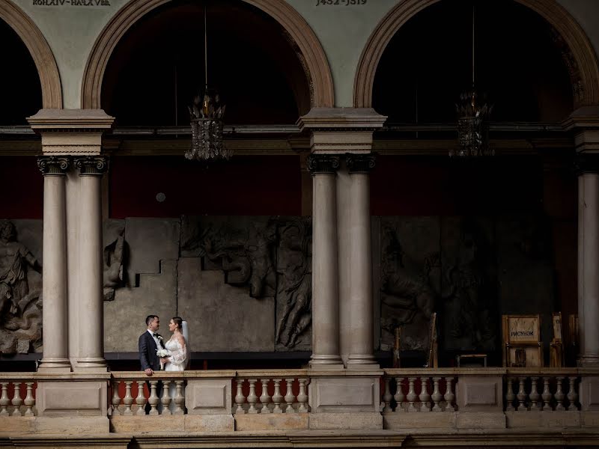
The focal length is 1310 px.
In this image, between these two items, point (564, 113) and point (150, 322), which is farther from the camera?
point (564, 113)

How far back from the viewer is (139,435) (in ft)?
50.4

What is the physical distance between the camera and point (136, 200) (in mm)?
19203

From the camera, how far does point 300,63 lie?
16.8 meters

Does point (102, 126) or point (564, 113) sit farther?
point (564, 113)

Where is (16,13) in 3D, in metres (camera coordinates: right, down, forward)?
(-3.44, -2.57, 15.89)

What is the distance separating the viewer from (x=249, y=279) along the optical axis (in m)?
18.7

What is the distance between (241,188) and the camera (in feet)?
63.5

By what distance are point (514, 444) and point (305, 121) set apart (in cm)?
464

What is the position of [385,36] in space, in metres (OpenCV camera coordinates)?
(1.07, -2.32, 16.12)

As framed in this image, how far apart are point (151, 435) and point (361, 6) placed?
5.81m

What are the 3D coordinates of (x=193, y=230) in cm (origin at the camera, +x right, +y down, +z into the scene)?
(-152, 8, 1870)

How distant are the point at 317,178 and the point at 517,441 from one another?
398 cm

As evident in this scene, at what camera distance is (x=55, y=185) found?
15.8m

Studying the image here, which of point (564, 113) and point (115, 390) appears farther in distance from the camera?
point (564, 113)

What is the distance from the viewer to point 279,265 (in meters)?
18.8

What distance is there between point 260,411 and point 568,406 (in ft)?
12.5

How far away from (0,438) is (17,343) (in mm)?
3390

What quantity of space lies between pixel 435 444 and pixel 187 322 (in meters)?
4.50

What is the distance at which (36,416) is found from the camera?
1555 cm

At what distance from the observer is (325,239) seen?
1602cm
